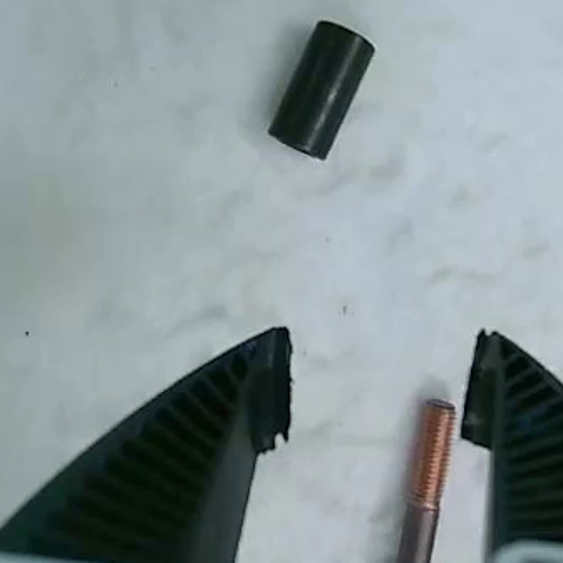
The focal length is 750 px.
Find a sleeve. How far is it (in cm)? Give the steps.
Position in the image: (324, 87)
Opposite edges: (294, 147), (349, 28)
Size in the image = sqrt((349 - 294)**2 + (147 - 28)**2) = 131 px
Actual size ~ 3.4 cm
Distance = focal length * actual size / size in the image = 750 * 3.4 / 131 = 19.5 cm
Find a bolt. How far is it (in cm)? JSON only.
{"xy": [416, 535], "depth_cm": 21.8}
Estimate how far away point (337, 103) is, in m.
0.202
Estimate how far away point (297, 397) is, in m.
0.220
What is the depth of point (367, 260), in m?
0.219
